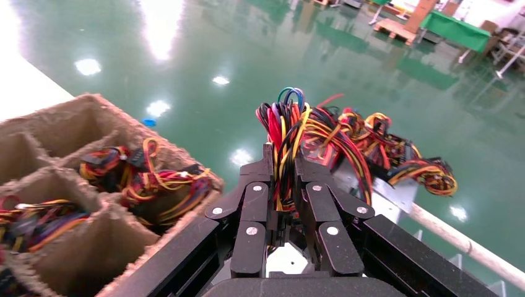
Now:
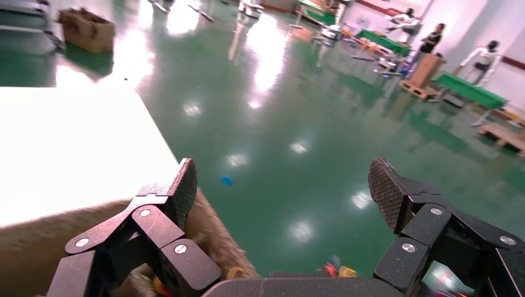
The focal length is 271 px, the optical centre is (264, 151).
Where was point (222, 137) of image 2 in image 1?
[133, 81]
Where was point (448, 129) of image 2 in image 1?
[351, 31]
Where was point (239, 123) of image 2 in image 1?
[148, 63]
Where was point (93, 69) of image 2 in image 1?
out of view
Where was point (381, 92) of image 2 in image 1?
[287, 5]
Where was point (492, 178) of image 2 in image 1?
[390, 69]
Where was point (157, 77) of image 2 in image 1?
[25, 26]
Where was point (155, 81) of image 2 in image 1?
[26, 32]
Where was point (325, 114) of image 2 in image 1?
[236, 38]
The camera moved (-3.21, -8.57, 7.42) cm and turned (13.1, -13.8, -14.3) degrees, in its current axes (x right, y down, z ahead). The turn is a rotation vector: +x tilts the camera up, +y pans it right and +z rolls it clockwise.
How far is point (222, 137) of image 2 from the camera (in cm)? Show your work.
Match in image 1: (133, 81)
Lens distortion: small
With the camera's turn undone = (133, 81) rotated by (-13.1, 13.8, 14.3) degrees = (221, 128)
Parallax in y = 128 - 137 = -9 px, too small to triangulate
Depth by eye ≈ 221.7 cm
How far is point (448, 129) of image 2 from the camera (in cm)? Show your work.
Match in image 1: (351, 31)
Lens distortion: small
With the camera's turn undone = (351, 31) rotated by (-13.1, 13.8, 14.3) degrees = (444, 123)
Parallax in y = 123 - 129 = -6 px, too small to triangulate
Depth by eye ≈ 437.0 cm
